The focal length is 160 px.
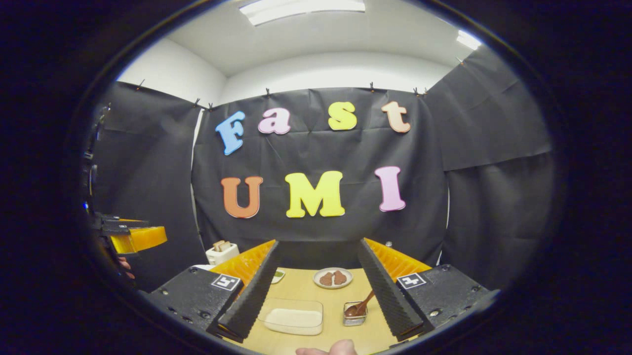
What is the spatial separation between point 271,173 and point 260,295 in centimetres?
99.3

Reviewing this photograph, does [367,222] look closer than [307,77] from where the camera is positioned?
Yes

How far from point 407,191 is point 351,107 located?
812mm

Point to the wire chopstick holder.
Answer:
(354, 315)

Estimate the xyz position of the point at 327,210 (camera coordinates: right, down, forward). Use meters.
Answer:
(0.063, 0.208, 0.962)

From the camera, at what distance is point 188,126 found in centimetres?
78.4

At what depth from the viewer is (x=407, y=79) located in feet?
4.261

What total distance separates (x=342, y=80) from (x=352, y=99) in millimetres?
494

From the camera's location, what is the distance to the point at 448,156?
2.896 feet

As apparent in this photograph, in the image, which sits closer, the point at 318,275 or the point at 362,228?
the point at 318,275

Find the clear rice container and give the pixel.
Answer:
[293, 315]

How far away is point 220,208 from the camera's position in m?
0.946

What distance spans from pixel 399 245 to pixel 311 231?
1.919 ft

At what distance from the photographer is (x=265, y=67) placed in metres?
1.509

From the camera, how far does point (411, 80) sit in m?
1.293

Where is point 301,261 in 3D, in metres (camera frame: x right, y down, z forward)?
(-0.098, 0.584, 0.889)

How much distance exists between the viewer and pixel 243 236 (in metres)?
0.926

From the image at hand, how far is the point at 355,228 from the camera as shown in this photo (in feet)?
3.005

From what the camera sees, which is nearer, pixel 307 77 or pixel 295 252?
pixel 295 252
